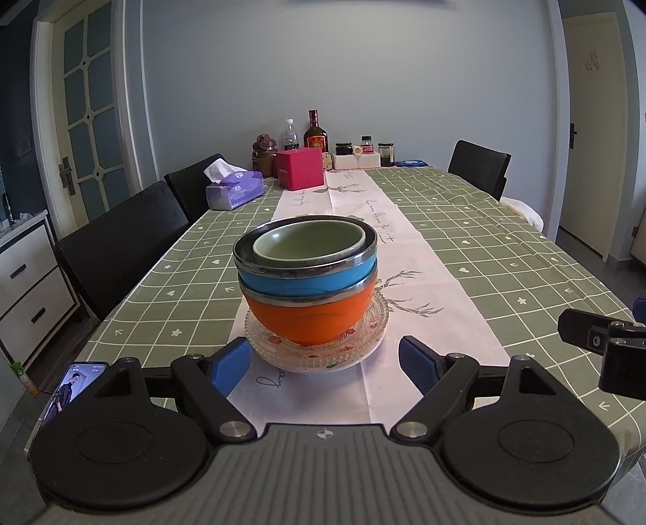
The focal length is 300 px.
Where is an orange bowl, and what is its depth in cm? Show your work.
Position in the image: (308, 325)
Edge pixels: (255, 316), (369, 301)
Apparent size = sqrt((369 - 255)**2 + (316 - 301)**2) = 115 px
Actual size ~ 10.0 cm
Depth = focal length * actual size / apparent size = 300 * 10.0 / 115 = 26.1 cm
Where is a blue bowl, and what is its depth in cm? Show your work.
Position in the image: (306, 286)
Edge pixels: (247, 285), (369, 272)
Apparent size = sqrt((369 - 247)**2 + (285 - 272)**2) = 123 px
Actual size ~ 10.1 cm
Depth = focal length * actual size / apparent size = 300 * 10.1 / 123 = 24.6 cm
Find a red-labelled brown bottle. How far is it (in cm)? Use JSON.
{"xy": [315, 137], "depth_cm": 116.1}
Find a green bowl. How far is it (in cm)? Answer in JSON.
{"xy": [319, 241], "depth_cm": 29.5}
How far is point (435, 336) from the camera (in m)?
0.311
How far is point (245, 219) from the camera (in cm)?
71.3
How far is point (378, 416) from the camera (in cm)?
23.1
